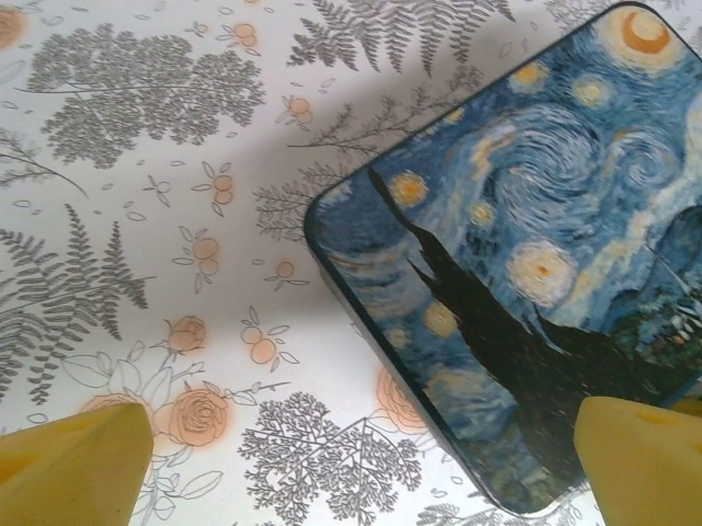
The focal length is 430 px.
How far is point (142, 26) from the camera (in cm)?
24.8
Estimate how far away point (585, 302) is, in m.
0.147
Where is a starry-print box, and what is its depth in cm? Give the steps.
Pixel: (512, 254)
Endpoints: (466, 102), (671, 399)
Size in the image = √((671 - 466)² + (399 - 102)²) = 361 px
Actual size ≈ 12.5 cm
Depth = focal length × actual size / size in the image = 430 × 12.5 / 361 = 14.9 cm
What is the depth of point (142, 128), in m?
0.234
